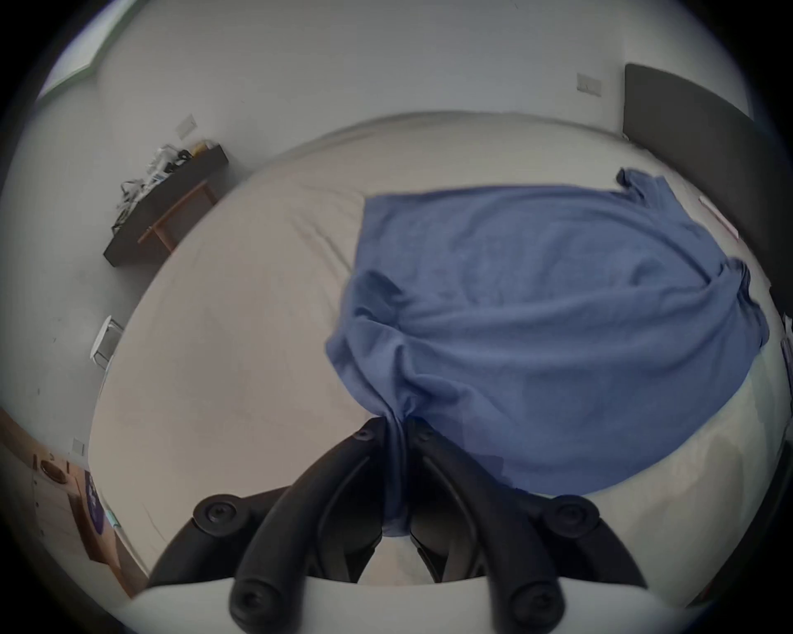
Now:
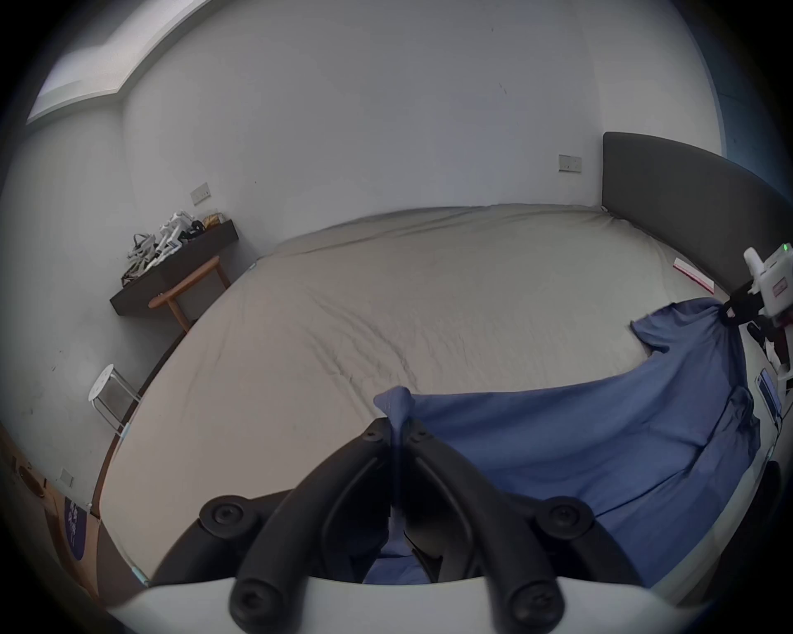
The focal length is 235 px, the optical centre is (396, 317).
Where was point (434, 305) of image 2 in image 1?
[433, 174]
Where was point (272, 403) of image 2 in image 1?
[240, 282]
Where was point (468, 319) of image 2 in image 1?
[473, 184]
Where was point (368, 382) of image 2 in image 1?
[348, 241]
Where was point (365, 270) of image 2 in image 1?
[358, 157]
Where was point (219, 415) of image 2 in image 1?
[188, 310]
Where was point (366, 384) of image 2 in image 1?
[346, 243]
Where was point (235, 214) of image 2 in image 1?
[223, 139]
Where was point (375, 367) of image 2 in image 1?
[359, 227]
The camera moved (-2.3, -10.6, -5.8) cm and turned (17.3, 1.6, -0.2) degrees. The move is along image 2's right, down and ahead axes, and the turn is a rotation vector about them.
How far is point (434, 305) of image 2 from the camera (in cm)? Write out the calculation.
Same point in image 1: (433, 174)
Lens distortion: too large to triangulate
Estimated depth ≈ 47.1 cm
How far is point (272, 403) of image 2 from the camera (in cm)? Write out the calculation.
Same point in image 1: (240, 282)
Lens distortion: too large to triangulate
Estimated depth ≈ 33.3 cm
